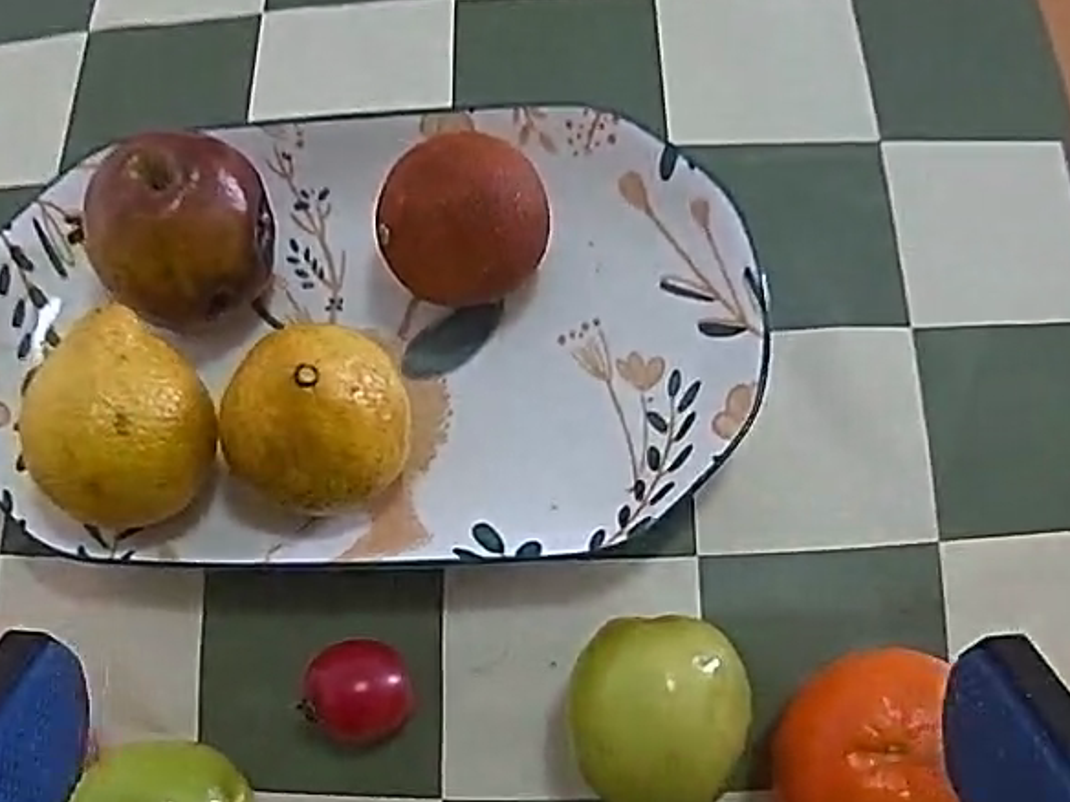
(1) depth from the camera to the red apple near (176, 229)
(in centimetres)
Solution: 34.0 centimetres
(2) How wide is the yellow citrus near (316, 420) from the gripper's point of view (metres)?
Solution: 0.057 metres
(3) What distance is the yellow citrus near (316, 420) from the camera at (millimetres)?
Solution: 314 millimetres
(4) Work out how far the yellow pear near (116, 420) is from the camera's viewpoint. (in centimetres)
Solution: 31.2 centimetres
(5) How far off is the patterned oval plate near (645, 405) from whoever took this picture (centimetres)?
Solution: 36.1 centimetres
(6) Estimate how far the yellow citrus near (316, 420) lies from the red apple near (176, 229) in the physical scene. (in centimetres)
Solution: 7.9 centimetres
